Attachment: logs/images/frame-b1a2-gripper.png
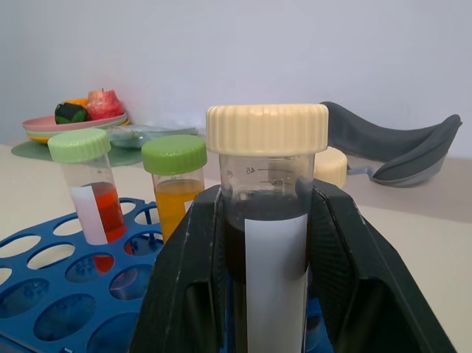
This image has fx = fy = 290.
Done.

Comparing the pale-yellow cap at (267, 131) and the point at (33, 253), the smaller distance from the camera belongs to the pale-yellow cap at (267, 131).
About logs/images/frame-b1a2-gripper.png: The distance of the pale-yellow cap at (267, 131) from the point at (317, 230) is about 3.1 cm.
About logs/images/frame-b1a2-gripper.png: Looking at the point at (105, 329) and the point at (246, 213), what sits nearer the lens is the point at (246, 213).
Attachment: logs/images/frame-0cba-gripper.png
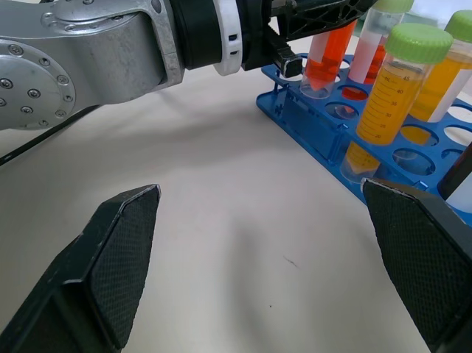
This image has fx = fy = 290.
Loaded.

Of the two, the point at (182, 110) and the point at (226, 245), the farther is the point at (182, 110).
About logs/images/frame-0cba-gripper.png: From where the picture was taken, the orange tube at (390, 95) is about 19.1 cm away.
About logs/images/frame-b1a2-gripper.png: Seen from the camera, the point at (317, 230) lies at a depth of 7.8 cm.
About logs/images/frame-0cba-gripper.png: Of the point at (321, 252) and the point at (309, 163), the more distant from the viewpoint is the point at (309, 163).
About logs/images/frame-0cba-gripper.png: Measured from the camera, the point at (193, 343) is 14.7 cm away.
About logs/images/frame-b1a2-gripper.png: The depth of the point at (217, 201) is 8.0 cm.
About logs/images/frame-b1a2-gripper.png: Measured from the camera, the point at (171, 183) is 15.1 cm away.
